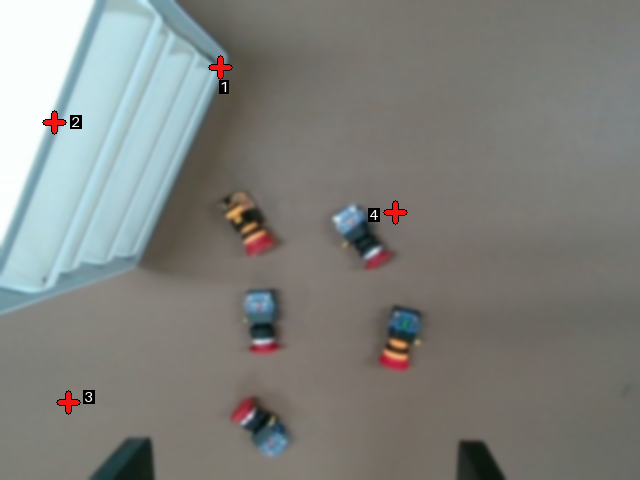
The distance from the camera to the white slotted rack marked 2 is three hundred sixty-six millimetres.
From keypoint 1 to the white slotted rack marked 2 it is two hundred ninety-six millimetres.
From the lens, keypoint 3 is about six hundred ninety-five millimetres away.
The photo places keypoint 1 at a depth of six hundred twenty-eight millimetres.
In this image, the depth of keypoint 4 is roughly six hundred thirty-nine millimetres.
